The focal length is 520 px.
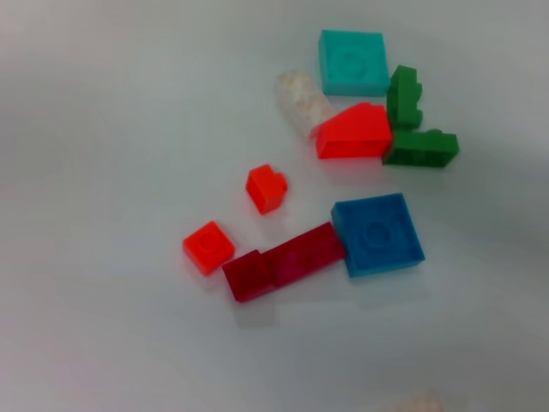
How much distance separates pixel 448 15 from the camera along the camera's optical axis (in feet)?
0.966

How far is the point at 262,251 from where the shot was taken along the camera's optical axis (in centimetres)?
21.9

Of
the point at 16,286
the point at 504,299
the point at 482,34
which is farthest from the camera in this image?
the point at 482,34

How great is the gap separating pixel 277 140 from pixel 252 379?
107 millimetres

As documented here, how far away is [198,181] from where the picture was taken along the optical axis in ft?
0.745

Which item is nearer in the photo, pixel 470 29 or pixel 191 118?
pixel 191 118

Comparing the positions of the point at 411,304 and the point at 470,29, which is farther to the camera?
the point at 470,29

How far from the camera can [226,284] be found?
21.0 centimetres

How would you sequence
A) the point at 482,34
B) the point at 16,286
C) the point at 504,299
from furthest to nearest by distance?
1. the point at 482,34
2. the point at 504,299
3. the point at 16,286

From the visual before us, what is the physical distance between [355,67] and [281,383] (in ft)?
0.494

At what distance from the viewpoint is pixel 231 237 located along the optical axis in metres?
0.219

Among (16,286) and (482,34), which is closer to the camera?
(16,286)

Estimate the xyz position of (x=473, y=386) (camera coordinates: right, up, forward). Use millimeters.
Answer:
(78, -72, 211)

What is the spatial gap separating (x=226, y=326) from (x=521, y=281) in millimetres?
133

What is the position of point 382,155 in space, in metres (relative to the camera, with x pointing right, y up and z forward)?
(0.048, 0.025, 0.247)

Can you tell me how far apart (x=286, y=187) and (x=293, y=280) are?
0.135 ft

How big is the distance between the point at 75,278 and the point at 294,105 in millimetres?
120

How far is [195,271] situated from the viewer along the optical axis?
0.210 m

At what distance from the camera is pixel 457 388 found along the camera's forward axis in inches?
8.25

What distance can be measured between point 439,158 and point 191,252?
0.123 meters

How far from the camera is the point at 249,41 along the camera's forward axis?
0.865ft

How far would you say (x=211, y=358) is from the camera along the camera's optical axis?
198mm

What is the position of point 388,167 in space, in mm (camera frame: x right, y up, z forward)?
(51, 19, 247)
